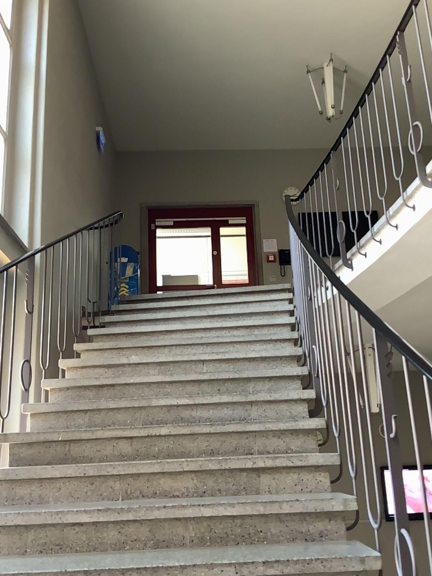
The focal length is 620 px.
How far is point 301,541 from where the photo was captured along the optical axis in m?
2.27

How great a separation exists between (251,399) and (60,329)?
149 cm

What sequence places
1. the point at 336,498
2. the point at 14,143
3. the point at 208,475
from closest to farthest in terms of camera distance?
the point at 336,498, the point at 208,475, the point at 14,143

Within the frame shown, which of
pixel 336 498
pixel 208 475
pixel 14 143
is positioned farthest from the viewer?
pixel 14 143

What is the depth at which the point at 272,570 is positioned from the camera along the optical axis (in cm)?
202

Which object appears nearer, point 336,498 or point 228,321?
point 336,498

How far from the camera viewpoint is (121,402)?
3.59 m

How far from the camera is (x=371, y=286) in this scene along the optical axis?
15.6 feet

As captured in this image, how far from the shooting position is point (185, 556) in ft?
6.94

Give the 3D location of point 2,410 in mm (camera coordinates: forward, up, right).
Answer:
(3099, -617, -1071)

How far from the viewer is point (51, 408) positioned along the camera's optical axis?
355cm

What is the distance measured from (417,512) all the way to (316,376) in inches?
62.8

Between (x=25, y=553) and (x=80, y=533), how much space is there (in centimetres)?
21

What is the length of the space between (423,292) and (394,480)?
2.89m

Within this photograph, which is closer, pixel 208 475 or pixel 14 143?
pixel 208 475

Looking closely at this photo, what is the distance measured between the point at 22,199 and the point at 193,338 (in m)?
1.69

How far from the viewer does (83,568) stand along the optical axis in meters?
2.04

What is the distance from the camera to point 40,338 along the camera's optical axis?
12.3ft

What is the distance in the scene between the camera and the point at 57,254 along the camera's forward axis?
14.0 ft

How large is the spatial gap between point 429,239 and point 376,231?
1.46 feet

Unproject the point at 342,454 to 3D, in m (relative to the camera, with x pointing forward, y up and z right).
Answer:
(2.72, -0.74, 0.56)

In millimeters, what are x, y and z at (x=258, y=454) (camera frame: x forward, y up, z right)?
(2897, -782, 196)
